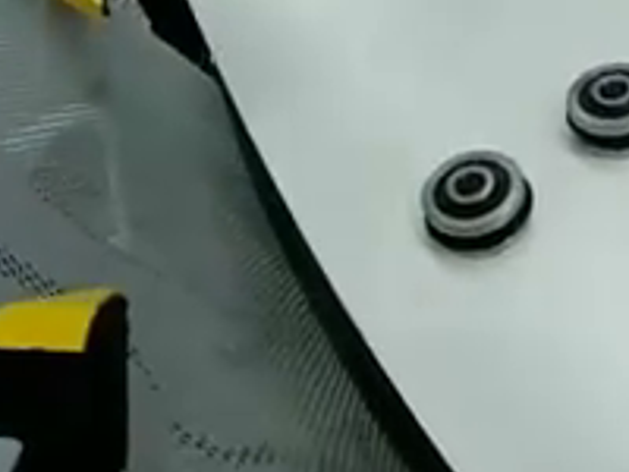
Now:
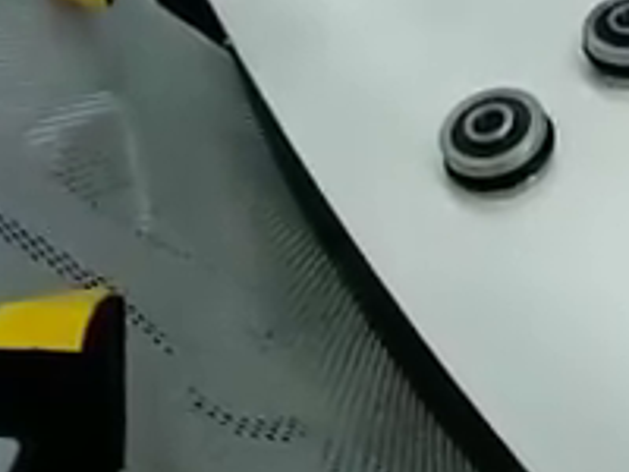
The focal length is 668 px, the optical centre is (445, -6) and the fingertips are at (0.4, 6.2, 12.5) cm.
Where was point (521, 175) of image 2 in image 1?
[500, 237]
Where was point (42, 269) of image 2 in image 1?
[30, 294]
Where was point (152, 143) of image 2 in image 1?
[133, 160]
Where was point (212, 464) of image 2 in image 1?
out of view
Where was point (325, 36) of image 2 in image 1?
[316, 72]
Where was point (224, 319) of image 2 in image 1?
[200, 342]
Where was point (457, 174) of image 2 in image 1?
[438, 232]
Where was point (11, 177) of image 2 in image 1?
[7, 207]
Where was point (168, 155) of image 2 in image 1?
[150, 176]
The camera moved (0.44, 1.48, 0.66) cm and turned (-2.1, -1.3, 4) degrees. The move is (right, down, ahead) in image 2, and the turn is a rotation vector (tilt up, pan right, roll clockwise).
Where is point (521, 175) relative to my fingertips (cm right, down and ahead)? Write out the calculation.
Match in image 1: (500, 237)
Lens distortion: too large to triangulate
Depth ≈ 23.7 cm
Right of the camera ≈ 2.8 cm
Down from the camera ≈ 6.6 cm
Offset = (right, down, depth) − fingertips = (2.8, 6.6, 23.7) − (0.4, 6.2, 12.5) = (2.4, 0.4, 11.2) cm
Between the fingers? no
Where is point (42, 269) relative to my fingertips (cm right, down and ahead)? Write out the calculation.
Match in image 1: (30, 294)
Lens distortion: too large to triangulate
Depth ≈ 17.4 cm
Right of the camera ≈ -13.0 cm
Down from the camera ≈ 8.9 cm
Offset = (right, down, depth) − fingertips = (-13.0, 8.9, 17.4) − (0.4, 6.2, 12.5) = (-13.4, 2.7, 4.9) cm
Between the fingers? no
